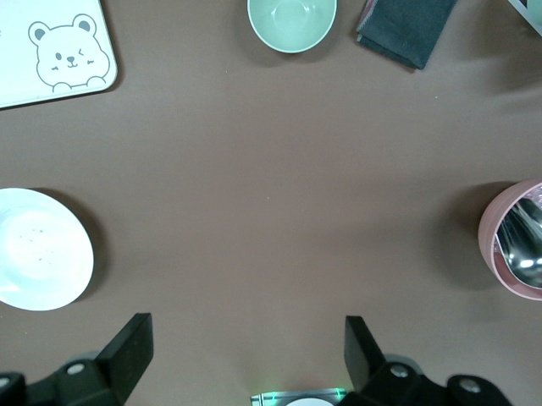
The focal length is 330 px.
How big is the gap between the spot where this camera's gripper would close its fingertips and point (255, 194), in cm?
40.0

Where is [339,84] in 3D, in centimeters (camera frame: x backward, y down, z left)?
(-51.0, -18.8, -10.3)

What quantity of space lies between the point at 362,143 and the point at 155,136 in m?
0.338

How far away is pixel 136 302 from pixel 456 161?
0.617 meters

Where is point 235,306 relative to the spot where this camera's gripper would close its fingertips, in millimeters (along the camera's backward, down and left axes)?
(-446, 131, 60)

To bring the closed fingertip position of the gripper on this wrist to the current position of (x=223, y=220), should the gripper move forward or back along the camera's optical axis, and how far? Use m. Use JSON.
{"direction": "forward", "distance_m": 0.404}

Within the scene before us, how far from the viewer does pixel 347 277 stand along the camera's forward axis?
1.942 ft

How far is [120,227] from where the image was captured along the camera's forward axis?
57.4cm

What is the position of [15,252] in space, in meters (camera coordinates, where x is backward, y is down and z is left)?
(-0.578, 0.086, 0.459)

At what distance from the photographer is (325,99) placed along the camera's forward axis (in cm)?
51.6

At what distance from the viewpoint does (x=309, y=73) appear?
0.507m

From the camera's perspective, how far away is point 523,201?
19.71 inches

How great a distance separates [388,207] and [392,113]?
155 millimetres

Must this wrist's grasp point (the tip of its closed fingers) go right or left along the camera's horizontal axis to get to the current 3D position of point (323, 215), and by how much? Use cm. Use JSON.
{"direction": "right", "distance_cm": 9.6}

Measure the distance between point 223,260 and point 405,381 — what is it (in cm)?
50.6

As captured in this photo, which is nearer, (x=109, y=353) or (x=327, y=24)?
(x=109, y=353)

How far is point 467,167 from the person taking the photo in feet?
1.771

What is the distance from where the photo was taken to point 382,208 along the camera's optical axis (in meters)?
0.559

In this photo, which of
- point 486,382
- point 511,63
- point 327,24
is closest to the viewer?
point 486,382

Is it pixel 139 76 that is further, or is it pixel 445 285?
pixel 445 285

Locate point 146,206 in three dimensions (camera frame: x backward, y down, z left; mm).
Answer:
(-564, 4, 219)

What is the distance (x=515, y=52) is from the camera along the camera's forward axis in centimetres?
49.5

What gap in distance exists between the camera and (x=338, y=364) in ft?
2.094

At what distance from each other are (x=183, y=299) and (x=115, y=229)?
0.175 meters

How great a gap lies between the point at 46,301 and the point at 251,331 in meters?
0.375

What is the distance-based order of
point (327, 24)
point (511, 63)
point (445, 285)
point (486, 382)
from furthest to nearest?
point (445, 285) > point (511, 63) > point (327, 24) > point (486, 382)

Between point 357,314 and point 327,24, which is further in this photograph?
point 357,314
